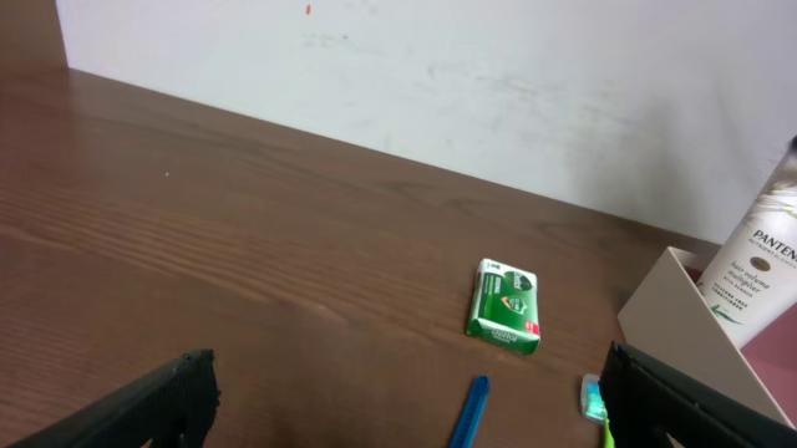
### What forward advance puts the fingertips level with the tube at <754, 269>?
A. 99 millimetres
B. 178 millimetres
B

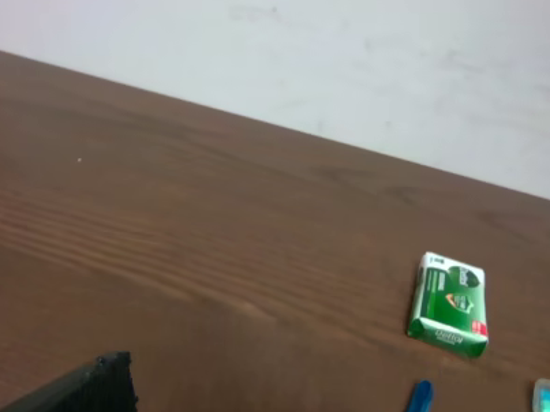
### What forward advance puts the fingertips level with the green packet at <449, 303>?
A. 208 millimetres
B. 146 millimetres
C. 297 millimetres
A

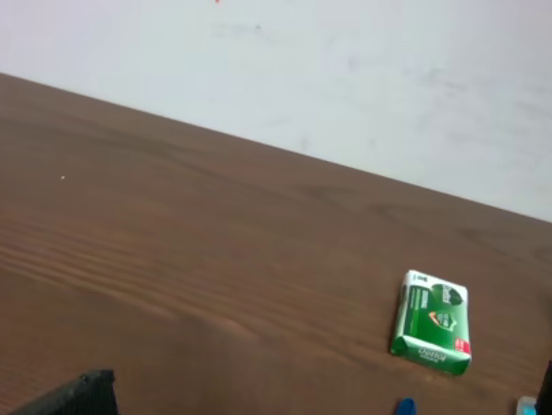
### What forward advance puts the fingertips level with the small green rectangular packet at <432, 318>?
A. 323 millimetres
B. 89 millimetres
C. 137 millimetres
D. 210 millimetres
D

